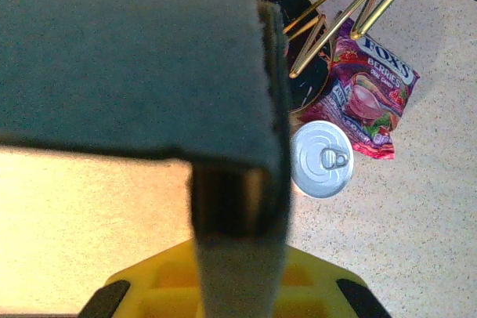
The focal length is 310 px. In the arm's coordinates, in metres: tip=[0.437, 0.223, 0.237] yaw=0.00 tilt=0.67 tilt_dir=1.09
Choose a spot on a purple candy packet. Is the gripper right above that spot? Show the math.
Purple candy packet: pixel (366, 95)
Where the gripper would land: (153, 195)
Offset right in the image ~ 0.236 m
Offset up in the image ~ 0.107 m
Image right, in the arm's axes = (cos(yaw), sin(yaw)) = (cos(0.00), sin(0.00)) = (1.000, 0.000)
Image up, in the arm's axes = (-sin(yaw), cos(yaw)) = (0.000, 1.000)
Move = offset right * image right + offset up * image up = 0.236 * (1.000, 0.000) + 0.107 * (0.000, 1.000) = (0.236, 0.107) m
Goal = tip + move = (0.437, 0.223) + (0.236, 0.107) = (0.673, 0.330) m
Distance to move = sqrt(0.236**2 + 0.107**2) = 0.259 m
Lined up (within 0.02 m)? 0.259 >= 0.02, so no
